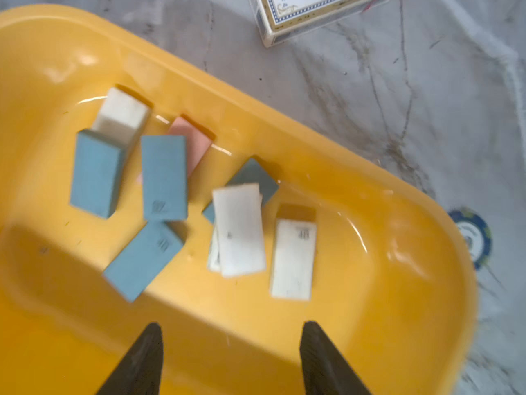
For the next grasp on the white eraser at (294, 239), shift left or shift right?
right
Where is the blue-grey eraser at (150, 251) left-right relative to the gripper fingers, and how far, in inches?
left by 2.0 in
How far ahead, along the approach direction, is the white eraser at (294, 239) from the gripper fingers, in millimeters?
72 mm
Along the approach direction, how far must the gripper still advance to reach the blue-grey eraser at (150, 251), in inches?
2.5 in
